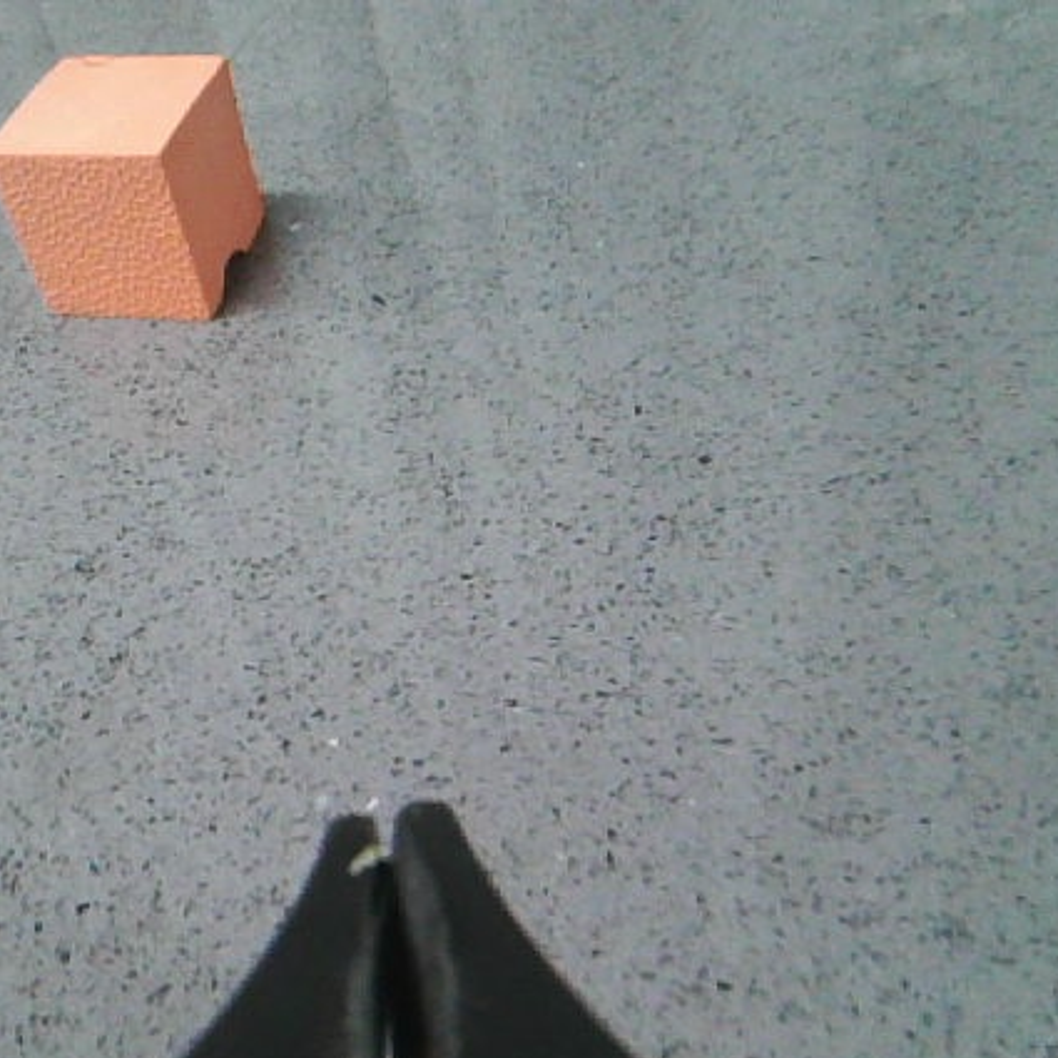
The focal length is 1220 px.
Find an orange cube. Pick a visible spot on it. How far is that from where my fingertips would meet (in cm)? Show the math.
Where the fingertips would meet: pixel (410, 902), depth ≈ 11.7 cm
Orange cube: pixel (120, 168), depth ≈ 35.4 cm
Ahead = object depth − fingertip depth = 35.4 − 11.7 = 23.7 cm
Right of the fingertips ≈ -8.2 cm
Down from the fingertips ≈ -14.9 cm
Distance = √(ahead² + right² + down²) = √(23.7² + (-8.2)² + (-14.9)²) = 29.2 cm
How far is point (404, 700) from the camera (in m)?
0.269
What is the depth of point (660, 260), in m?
0.365
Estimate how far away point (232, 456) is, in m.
0.340
